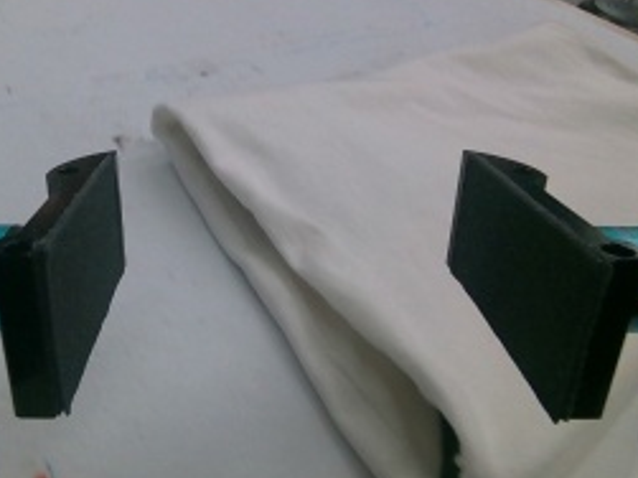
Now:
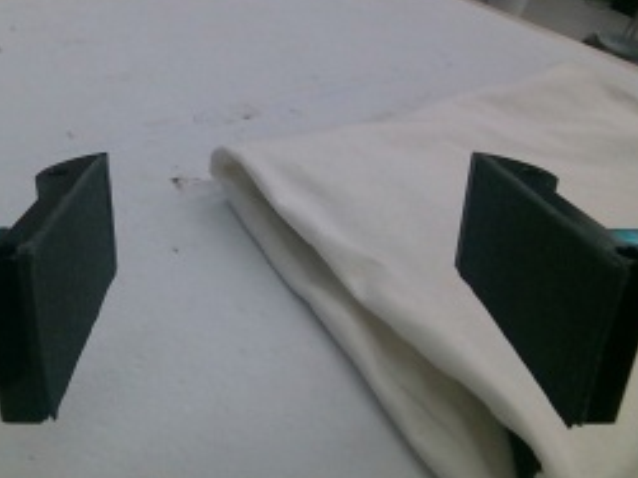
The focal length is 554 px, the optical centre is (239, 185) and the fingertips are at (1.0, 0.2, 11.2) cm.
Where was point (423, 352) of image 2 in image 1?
[355, 326]
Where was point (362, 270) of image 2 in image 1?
[300, 238]
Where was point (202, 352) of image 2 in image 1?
[122, 321]
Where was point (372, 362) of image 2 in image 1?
[303, 335]
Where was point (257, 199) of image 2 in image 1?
[197, 160]
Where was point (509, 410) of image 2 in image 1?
[436, 388]
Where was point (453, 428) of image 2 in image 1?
[381, 406]
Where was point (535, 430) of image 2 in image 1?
[459, 409]
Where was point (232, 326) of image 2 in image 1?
[158, 294]
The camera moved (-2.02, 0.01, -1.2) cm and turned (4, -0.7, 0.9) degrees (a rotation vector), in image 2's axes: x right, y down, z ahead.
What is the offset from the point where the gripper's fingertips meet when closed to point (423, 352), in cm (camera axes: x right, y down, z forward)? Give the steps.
Same point in image 1: (355, 326)
Lens distortion: small
Without the rotation = (355, 326) rotated by (-4, 0.7, -0.9) degrees = (367, 366)
Shift in x = 367 − 423 = -56 px
Pixels from centre = 367 − 239 = 128 px
Depth = (focal length × move right − pixels from centre × move ahead) ÷ shift = (554 × (-2.02) − 128 × (-1.2)) ÷ (-56) = (-1119.08 − (-153.6)) ÷ (-56) = -965.48 ÷ (-56) = 17.2 cm
Right of the camera = (x − centre x) × depth ÷ focal length = (423 − 239) × 17.2 ÷ 554 = 5.7 cm
Down from the camera = (y − centre y) × depth ÷ focal length = (352 − 185) × 17.2 ÷ 554 = 5.2 cm
Offset = (right, down, depth) − fingertips = (5.7, 5.2, 17.2) − (1.0, 0.2, 11.2) = (4.7, 5.0, 6.0) cm
If I closed now, would that point be between the fingertips? no
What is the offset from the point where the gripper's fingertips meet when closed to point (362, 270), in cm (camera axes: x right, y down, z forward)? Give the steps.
Same point in image 1: (300, 238)
Lens distortion: small
Without the rotation = (300, 238) rotated by (-4, 0.7, -0.9) degrees = (309, 276)
Shift in x = 309 − 362 = -53 px
Pixels from centre = 309 − 239 = 70 px
Depth = (focal length × move right − pixels from centre × move ahead) ÷ shift = (554 × (-2.02) − 70 × (-1.2)) ÷ (-53) = (-1119.08 − (-84)) ÷ (-53) = -1035.08 ÷ (-53) = 19.5 cm
Right of the camera = (x − centre x) × depth ÷ focal length = (362 − 239) × 19.5 ÷ 554 = 4.3 cm
Down from the camera = (y − centre y) × depth ÷ focal length = (270 − 185) × 19.5 ÷ 554 = 3.0 cm
Offset = (right, down, depth) − fingertips = (4.3, 3.0, 19.5) − (1.0, 0.2, 11.2) = (3.3, 2.8, 8.3) cm
If I closed now, would that point be between the fingertips? no
